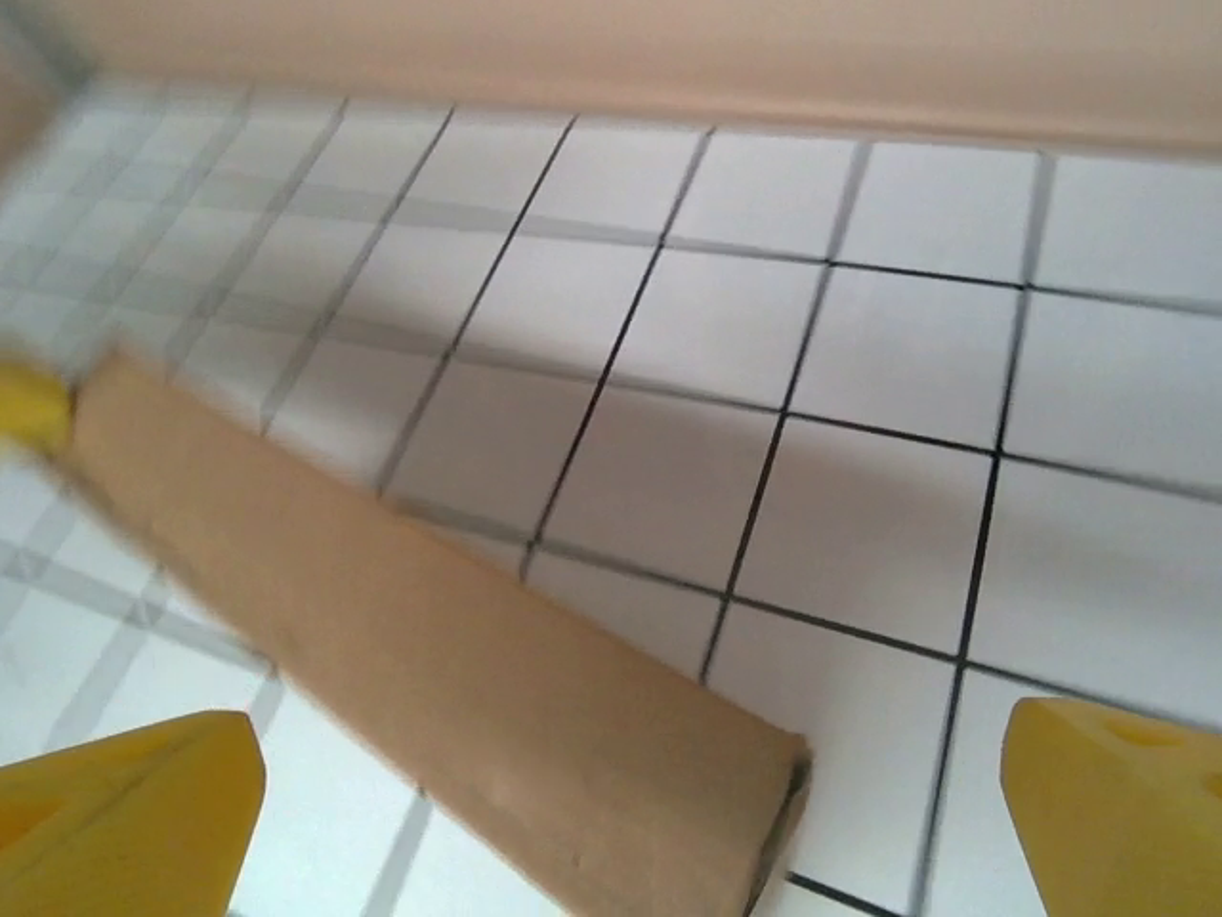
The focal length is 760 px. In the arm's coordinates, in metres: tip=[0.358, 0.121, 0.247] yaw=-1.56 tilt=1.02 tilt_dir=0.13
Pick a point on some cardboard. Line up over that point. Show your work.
Cardboard: pixel (638, 793)
Where the gripper would land: (694, 814)
Offset right in the image: about -0.012 m
Offset up in the image: about 0.004 m
Image right, in the arm's axes = (cos(yaw), sin(yaw)) = (cos(-1.56), sin(-1.56)) = (0.011, -1.000)
Image up, in the arm's axes = (-sin(yaw), cos(yaw)) = (1.000, 0.011)
Move = offset right * image right + offset up * image up = -0.012 * (0.011, -1.000) + 0.004 * (1.000, 0.011) = (0.004, 0.012) m
Goal = tip + move = (0.358, 0.121) + (0.004, 0.012) = (0.362, 0.133) m
Distance to move = sqrt(0.004^2 + 0.012^2) = 0.013 m
Lined up to begin with (within 0.02 m)? 0.013 < 0.02, so yes
